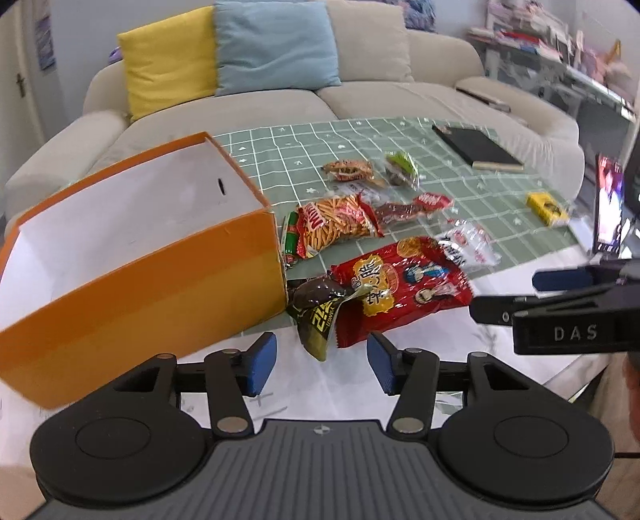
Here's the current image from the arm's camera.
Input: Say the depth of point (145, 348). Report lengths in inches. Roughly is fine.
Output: Roughly 8 inches.
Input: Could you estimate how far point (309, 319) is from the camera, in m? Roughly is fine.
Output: It's 0.24 meters away.
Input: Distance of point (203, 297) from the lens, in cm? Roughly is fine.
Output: Estimated at 21 centimeters.
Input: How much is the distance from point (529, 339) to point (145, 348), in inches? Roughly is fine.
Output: That's roughly 10 inches.
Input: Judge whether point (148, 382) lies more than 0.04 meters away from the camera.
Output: yes
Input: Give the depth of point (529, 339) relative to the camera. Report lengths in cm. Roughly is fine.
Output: Somewhere near 11 centimeters.
